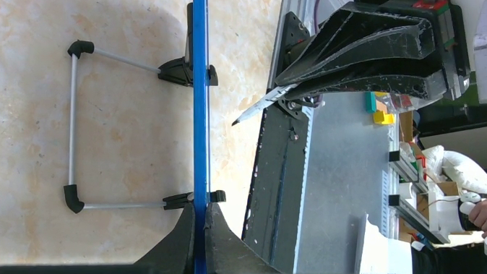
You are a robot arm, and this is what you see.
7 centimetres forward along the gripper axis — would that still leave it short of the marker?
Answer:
Yes
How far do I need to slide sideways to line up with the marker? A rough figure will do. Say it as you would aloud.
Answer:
Right by seven centimetres
